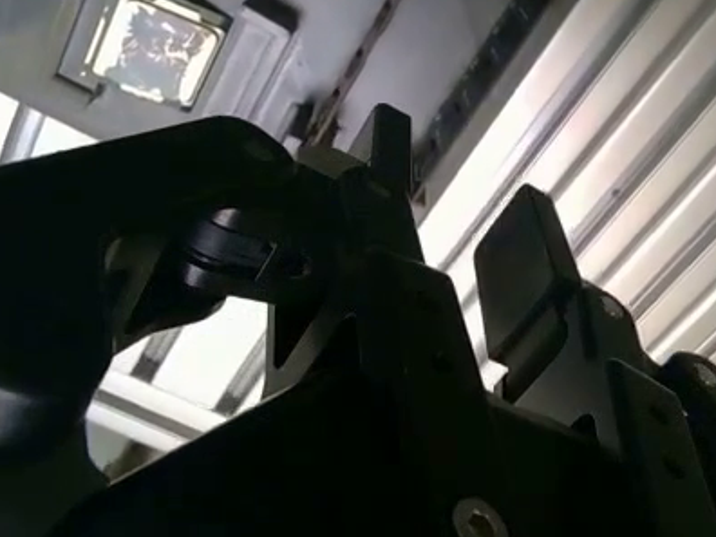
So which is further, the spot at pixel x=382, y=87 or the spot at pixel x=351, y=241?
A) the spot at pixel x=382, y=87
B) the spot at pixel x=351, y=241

A

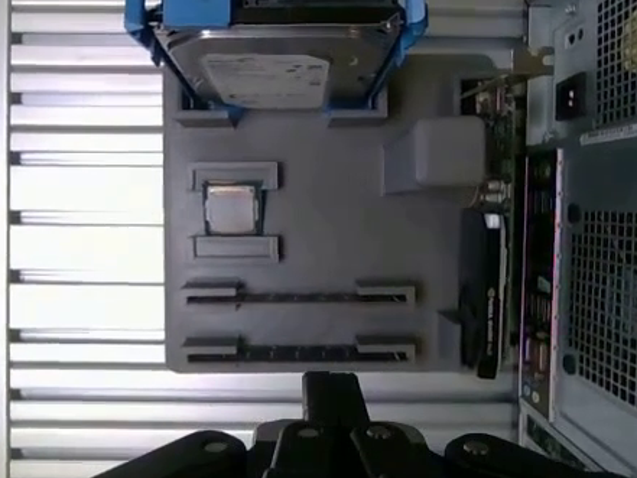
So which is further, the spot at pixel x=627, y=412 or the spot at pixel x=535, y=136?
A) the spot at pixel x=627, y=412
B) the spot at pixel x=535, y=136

B

